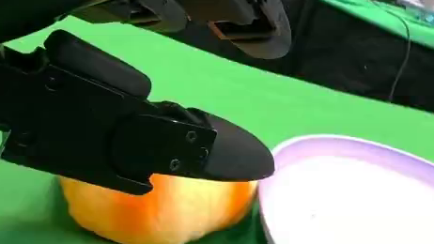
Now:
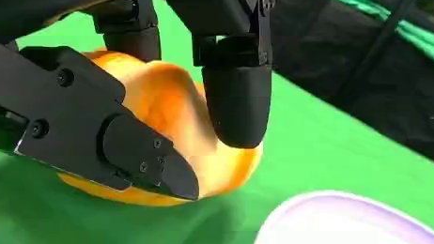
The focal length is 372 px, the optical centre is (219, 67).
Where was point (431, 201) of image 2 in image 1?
[382, 130]
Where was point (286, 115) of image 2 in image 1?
[247, 91]
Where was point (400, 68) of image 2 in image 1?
[329, 31]
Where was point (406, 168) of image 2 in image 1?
[356, 110]
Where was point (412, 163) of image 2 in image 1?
[360, 105]
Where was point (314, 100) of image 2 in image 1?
[265, 74]
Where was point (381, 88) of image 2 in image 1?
[317, 52]
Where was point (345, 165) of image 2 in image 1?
[307, 119]
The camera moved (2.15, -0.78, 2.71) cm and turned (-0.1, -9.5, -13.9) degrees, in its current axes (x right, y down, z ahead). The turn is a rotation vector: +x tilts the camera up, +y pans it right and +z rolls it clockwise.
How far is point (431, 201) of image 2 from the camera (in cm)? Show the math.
Match in image 1: (382, 130)
Lens distortion: small
With the camera's turn undone = (382, 130) rotated by (0.1, 9.5, 13.9) degrees = (439, 183)
Shift in y = 183 − 201 = -18 px
Pixels from centre = 183 − 67 = 116 px
Depth = (focal length × move down − pixels from centre × move ahead) ÷ shift = (372 × (-0.78) − 116 × 2.71) ÷ (-18) = (-290.16 − 314.36) ÷ (-18) = -604.52 ÷ (-18) = 33.6 cm
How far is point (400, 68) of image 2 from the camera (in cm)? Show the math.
Match in image 1: (329, 31)
Lens distortion: small
With the camera's turn undone = (329, 31) rotated by (0.1, 9.5, 13.9) degrees = (406, 65)
Shift in x = 406 − 400 = 6 px, too small to triangulate
Depth ≈ 72.0 cm
